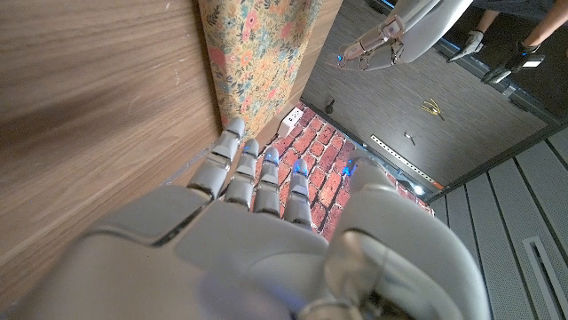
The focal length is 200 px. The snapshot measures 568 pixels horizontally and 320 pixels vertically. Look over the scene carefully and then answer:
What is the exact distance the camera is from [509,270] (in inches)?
47.10

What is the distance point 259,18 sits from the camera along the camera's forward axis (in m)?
0.228

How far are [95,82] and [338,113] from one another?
2.116m

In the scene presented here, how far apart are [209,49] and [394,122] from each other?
1998mm

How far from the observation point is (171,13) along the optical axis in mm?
183

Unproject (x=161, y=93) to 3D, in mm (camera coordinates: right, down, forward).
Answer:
(-143, -77, 224)

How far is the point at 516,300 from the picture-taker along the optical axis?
3.596ft

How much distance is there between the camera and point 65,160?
17.3 cm

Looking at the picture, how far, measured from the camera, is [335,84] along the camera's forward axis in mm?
1947

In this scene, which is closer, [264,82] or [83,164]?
[83,164]

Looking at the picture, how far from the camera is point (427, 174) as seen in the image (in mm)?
2011

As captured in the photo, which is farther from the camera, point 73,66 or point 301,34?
point 301,34

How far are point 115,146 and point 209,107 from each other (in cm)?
14.1

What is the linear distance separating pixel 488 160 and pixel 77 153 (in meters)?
2.396

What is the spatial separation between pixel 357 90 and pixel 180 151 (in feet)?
6.194

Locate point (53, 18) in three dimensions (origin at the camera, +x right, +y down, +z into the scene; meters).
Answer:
(-0.145, -0.085, 0.122)

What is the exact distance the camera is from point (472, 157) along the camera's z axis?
170.7 cm

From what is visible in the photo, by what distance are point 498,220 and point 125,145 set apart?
2.093 m

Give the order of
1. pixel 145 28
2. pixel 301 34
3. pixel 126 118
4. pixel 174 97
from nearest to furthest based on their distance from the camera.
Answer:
pixel 145 28 < pixel 126 118 < pixel 174 97 < pixel 301 34

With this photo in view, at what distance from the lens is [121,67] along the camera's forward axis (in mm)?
171

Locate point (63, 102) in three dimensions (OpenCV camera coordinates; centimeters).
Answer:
(-17.0, -4.5, 15.0)

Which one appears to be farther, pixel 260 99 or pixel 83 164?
pixel 260 99

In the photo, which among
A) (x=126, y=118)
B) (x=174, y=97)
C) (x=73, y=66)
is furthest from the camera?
(x=174, y=97)
